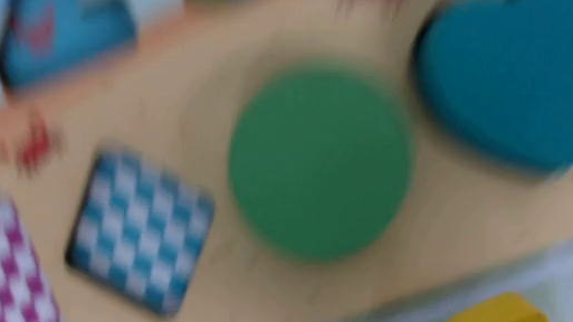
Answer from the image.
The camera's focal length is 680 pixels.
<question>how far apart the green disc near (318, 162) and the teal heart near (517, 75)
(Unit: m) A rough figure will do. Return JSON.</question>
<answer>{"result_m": 0.04}</answer>
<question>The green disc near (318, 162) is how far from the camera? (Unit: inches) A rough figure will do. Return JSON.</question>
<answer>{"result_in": 5}</answer>
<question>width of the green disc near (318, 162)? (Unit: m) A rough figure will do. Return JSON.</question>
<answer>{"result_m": 0.03}</answer>
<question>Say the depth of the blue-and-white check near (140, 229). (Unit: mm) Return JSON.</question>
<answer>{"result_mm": 133}</answer>
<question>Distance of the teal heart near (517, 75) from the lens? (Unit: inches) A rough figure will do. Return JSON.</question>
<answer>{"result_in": 5}</answer>
